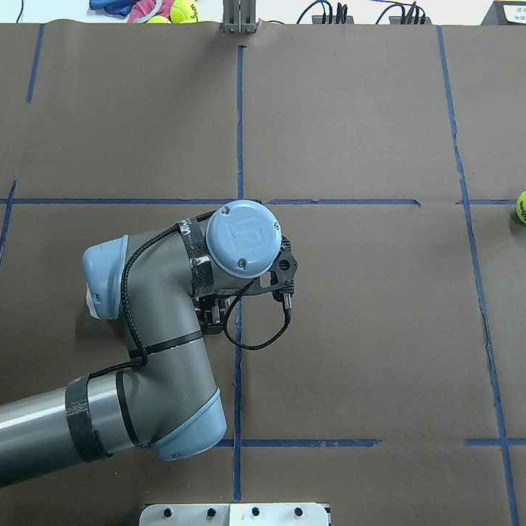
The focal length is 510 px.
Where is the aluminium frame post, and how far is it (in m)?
(239, 16), 0.992 m
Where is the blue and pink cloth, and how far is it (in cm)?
(138, 12), 116.6 cm
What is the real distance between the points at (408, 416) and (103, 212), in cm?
60.0
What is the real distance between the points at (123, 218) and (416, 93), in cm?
60.1
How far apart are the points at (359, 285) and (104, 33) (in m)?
0.709
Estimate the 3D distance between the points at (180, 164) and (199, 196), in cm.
7.3
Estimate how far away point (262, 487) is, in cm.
73.4
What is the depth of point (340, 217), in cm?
89.2
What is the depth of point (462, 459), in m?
0.754
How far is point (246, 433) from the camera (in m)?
0.759
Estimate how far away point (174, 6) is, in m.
1.129
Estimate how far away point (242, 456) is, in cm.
75.1
